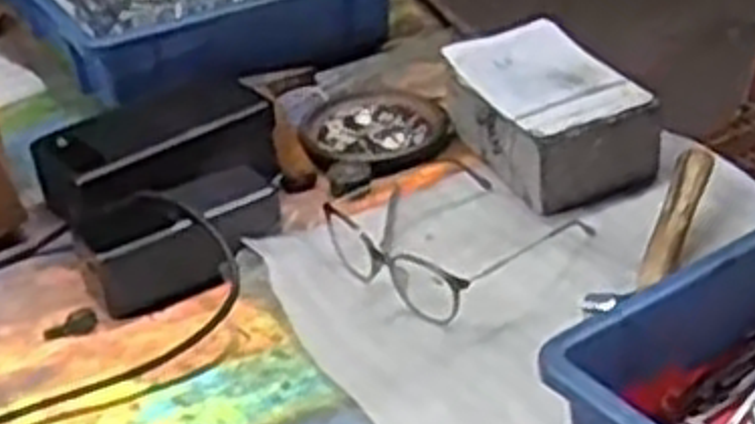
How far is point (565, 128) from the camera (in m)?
0.911
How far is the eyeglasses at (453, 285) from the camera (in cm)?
86.1
